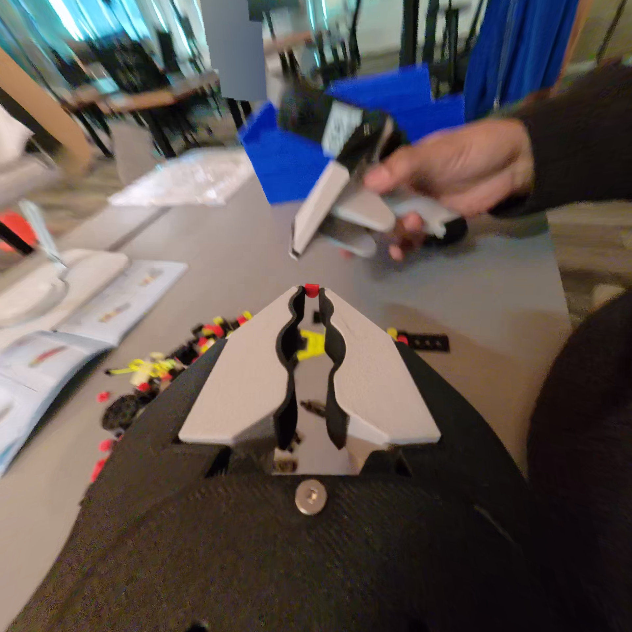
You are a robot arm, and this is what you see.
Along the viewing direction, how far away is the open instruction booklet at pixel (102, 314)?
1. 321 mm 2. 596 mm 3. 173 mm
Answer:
1.
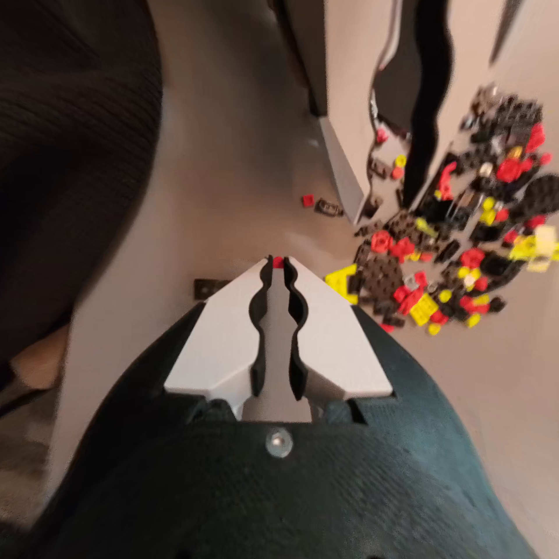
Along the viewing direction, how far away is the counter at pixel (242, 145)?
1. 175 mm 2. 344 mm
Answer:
1.
